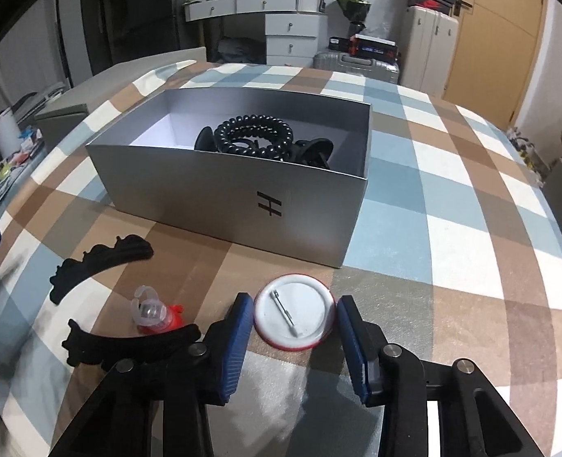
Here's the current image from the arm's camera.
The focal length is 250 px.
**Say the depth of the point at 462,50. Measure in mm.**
1181

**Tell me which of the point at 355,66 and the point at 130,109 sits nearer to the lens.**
point at 130,109

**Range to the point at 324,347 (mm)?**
112

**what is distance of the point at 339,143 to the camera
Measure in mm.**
182

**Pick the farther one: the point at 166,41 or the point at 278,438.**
point at 166,41

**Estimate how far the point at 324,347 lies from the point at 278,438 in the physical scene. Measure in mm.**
51

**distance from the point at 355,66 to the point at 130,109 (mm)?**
1179

